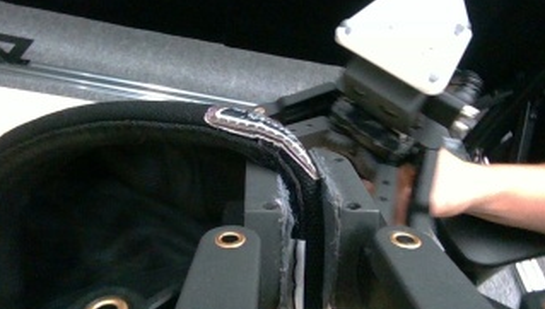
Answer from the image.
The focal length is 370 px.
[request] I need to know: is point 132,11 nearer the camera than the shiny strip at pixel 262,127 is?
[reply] No.
